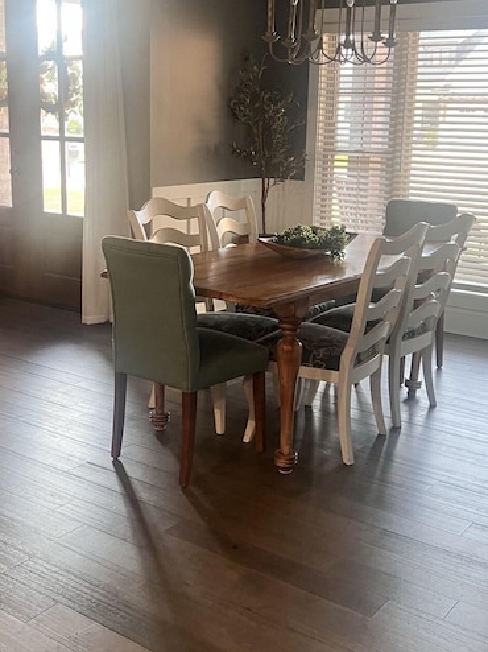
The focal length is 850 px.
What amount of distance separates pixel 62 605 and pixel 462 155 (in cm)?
413

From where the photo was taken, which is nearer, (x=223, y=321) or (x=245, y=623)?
(x=245, y=623)

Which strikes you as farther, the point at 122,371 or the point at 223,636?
the point at 122,371

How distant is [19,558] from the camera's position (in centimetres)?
294

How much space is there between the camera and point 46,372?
4.90 metres

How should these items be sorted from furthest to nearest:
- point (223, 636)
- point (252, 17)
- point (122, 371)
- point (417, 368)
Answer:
point (252, 17) → point (417, 368) → point (122, 371) → point (223, 636)

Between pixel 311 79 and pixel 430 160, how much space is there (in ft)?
3.53

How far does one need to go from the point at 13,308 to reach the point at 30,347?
112 cm

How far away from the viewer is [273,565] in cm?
292

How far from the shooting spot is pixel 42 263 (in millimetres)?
6454

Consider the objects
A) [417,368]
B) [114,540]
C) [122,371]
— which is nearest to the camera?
[114,540]

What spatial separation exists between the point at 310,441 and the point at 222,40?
3.21 metres

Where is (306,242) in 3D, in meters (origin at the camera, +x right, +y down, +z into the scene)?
(0.30, -0.41, 4.13)

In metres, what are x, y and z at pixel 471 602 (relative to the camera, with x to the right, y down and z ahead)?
(0.72, 0.87, 2.74)

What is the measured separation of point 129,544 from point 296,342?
1.09 metres

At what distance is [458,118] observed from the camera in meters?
5.64

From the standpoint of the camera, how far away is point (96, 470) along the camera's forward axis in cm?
361

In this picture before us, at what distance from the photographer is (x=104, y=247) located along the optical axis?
3.42 m

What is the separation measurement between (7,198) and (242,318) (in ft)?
10.7

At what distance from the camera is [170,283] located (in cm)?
326

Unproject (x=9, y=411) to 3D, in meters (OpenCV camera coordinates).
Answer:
(-1.18, 0.43, 4.29)

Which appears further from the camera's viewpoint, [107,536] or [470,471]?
[470,471]

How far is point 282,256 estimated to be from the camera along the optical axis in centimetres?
417
